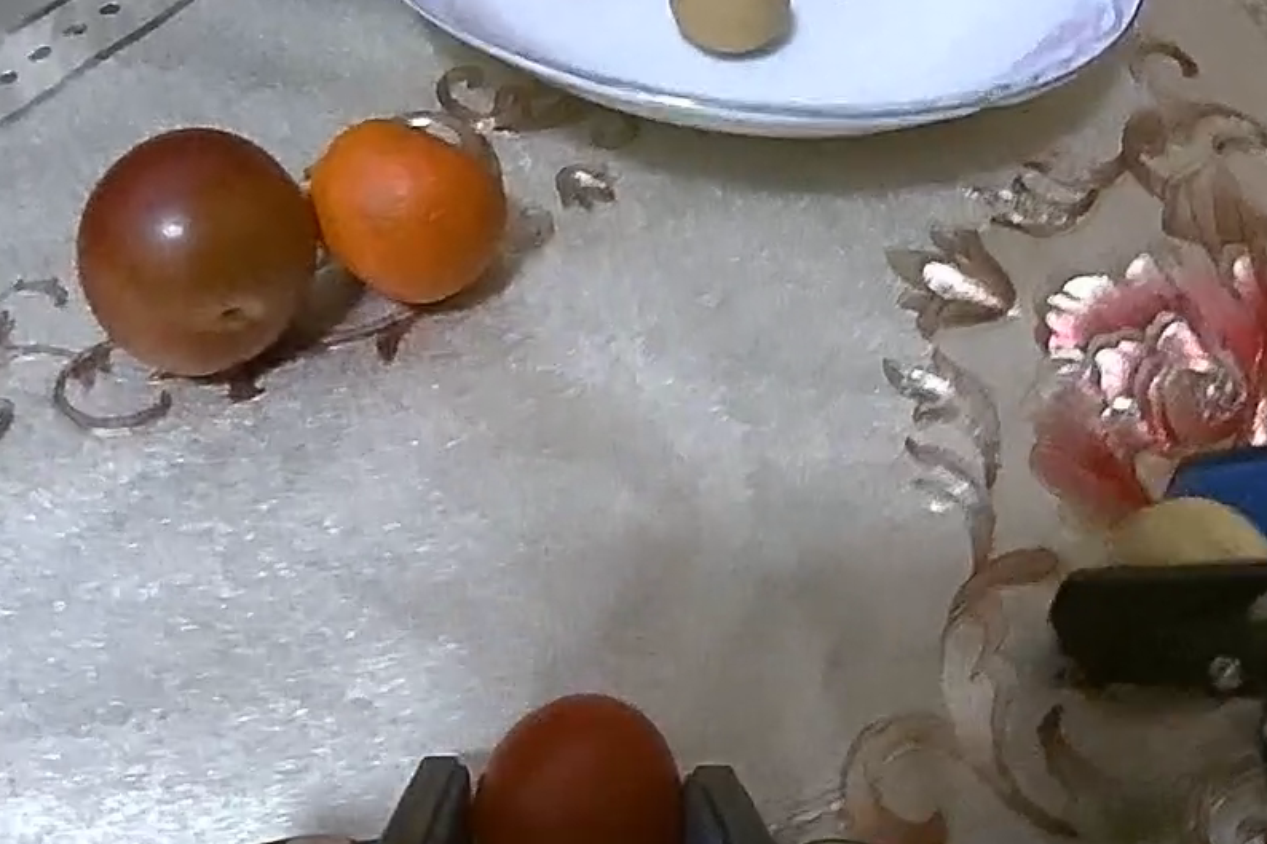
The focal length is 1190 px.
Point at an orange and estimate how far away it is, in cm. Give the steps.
Position in the image: (406, 208)
Edge pixels: (316, 164), (493, 260)
Apparent size = sqrt((493 - 316)**2 + (260 - 164)**2) = 201 px
Physical size ~ 3.5 cm
Depth = focal length * physical size / apparent size = 1190 * 3.5 / 201 = 20.7 cm
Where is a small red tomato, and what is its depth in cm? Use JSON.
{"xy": [580, 795], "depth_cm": 14.2}
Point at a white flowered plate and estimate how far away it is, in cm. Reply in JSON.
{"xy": [980, 43], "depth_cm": 23.7}
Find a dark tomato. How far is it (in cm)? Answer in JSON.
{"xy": [195, 251], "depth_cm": 18.0}
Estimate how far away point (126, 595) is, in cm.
18.4
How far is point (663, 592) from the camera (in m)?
0.19
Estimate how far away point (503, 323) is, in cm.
21.2
